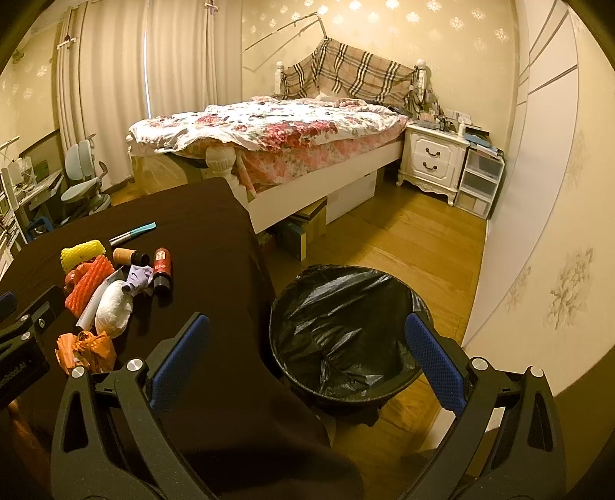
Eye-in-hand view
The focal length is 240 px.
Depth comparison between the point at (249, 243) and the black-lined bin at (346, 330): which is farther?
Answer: It's the black-lined bin at (346, 330).
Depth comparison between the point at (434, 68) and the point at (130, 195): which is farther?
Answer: It's the point at (130, 195).
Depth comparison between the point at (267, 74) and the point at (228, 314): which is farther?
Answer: It's the point at (267, 74).
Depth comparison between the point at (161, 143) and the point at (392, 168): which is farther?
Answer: It's the point at (392, 168).
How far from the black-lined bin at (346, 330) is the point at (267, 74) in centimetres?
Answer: About 346.0 cm apart.
